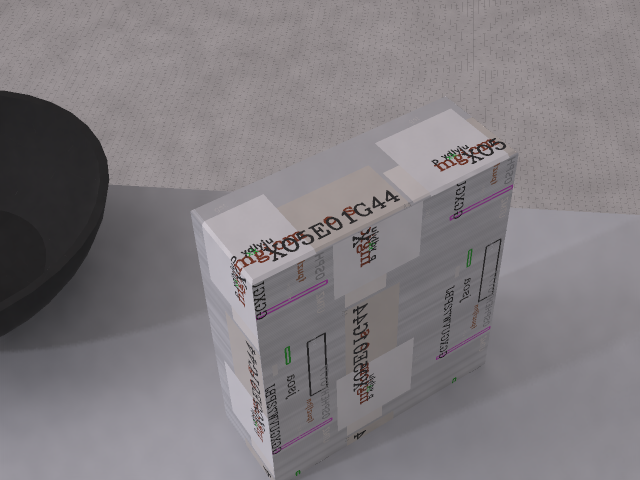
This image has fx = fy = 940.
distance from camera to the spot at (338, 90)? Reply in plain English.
158.8 cm from the camera.
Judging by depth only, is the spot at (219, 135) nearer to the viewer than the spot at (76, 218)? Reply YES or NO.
NO
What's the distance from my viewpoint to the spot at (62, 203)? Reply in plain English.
I'd estimate 33.1 cm.
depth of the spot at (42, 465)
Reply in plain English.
Roughly 27.2 cm.
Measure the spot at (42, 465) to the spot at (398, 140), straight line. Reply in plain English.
~14.0 cm
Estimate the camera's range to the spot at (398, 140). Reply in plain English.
I'd estimate 23.4 cm.
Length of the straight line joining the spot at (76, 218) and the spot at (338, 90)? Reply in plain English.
Straight line: 129.5 cm.
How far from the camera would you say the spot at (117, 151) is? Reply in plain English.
Estimated at 149.2 cm.
